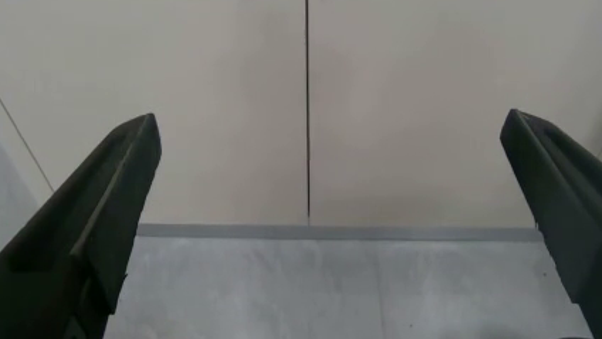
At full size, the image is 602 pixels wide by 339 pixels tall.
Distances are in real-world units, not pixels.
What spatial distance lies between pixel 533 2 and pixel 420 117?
191 mm

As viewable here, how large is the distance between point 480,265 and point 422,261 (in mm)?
107

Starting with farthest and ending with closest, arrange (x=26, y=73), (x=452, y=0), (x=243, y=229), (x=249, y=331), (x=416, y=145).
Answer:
(x=243, y=229), (x=249, y=331), (x=416, y=145), (x=26, y=73), (x=452, y=0)

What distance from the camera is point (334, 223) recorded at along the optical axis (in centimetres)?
79.5

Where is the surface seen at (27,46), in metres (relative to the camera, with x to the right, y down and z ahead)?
(-0.325, -0.147, 0.539)

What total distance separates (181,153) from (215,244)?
0.287 meters

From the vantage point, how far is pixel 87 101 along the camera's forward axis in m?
0.598

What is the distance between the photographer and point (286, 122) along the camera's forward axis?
626mm

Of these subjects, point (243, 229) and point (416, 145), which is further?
point (243, 229)

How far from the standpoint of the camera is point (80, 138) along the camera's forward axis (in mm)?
646

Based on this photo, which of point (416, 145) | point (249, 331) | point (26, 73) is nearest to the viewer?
point (26, 73)

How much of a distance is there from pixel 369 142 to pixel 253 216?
9.75 inches

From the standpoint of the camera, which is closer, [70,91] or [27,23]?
[27,23]

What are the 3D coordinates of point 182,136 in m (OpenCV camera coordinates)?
(-0.166, -0.046, 0.645)

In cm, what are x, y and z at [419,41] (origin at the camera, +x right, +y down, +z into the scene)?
(13.8, -14.9, 53.1)

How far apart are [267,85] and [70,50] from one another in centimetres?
24.0

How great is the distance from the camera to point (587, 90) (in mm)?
573

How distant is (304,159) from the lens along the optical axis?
26.75 inches

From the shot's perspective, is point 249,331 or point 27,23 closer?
point 27,23

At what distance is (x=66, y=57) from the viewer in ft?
1.804

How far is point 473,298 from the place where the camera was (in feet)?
2.706

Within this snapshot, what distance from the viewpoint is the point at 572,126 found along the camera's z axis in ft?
2.031

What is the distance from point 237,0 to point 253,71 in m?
0.094
